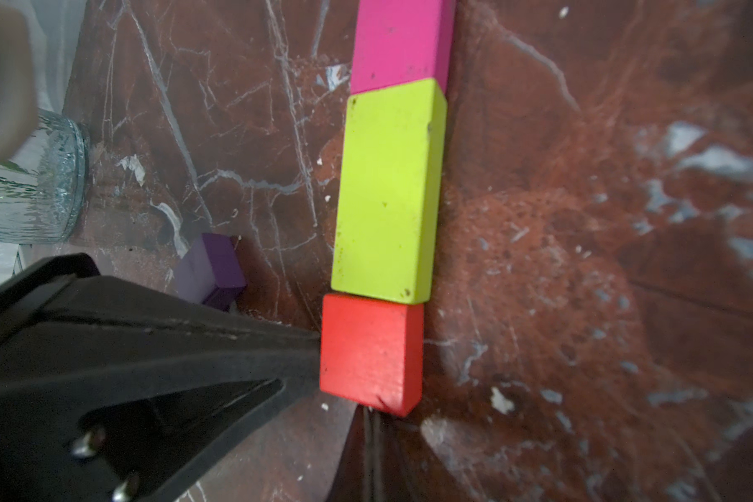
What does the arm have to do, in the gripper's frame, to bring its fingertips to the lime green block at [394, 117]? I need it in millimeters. Estimate: 6 millimeters to the right, 84 millimeters up and 29 millimeters forward.
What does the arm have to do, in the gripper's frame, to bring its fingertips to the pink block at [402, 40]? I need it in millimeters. Estimate: 9 millimeters to the right, 103 millimeters up and 38 millimeters forward.
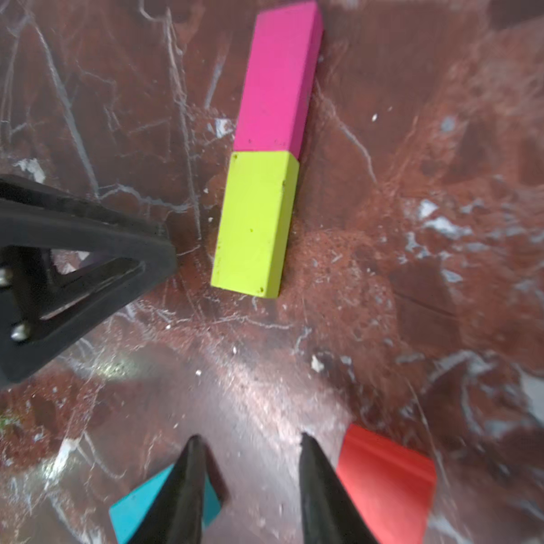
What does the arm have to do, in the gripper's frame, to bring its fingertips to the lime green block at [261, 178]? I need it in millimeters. Estimate: 4 millimeters to the right, 63 millimeters up and 76 millimeters forward.
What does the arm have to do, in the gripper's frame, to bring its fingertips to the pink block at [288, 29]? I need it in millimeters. Estimate: 15 millimeters to the right, 117 millimeters up and 101 millimeters forward.
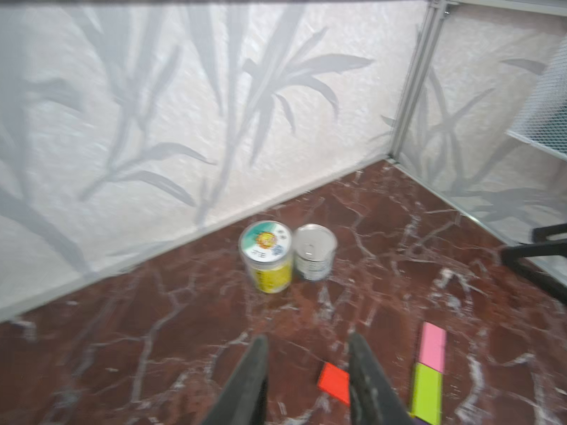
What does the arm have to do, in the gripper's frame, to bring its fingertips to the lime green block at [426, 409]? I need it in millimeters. Estimate: 153 millimeters to the right, 261 millimeters down and 102 millimeters forward.
